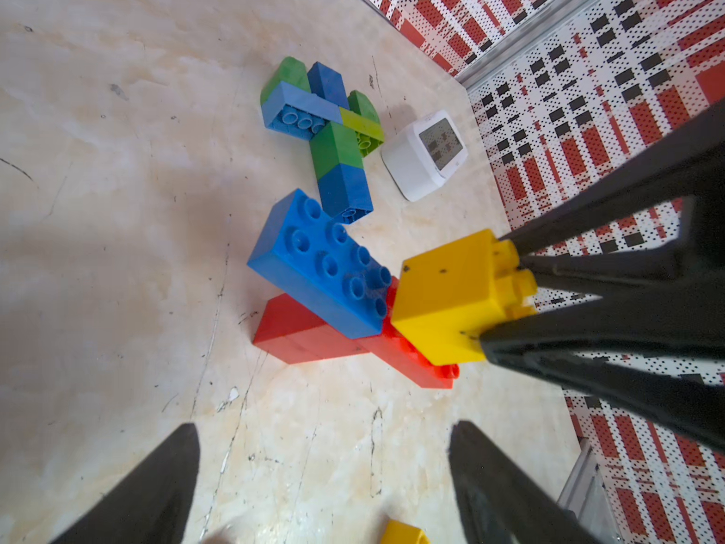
In tool terms, how much left/right and up/down until the tool tip points at the white gadget seen at (428, 152)? A rough figure will do. Write numbers in words.
=> One hundred seventeen millimetres right, thirty-four millimetres up
Along the tool's pointing axis, how far past the tip is the white gadget seen at (428, 152)? A rough figure will do. Write numbers in words.
=> Three hundred three millimetres
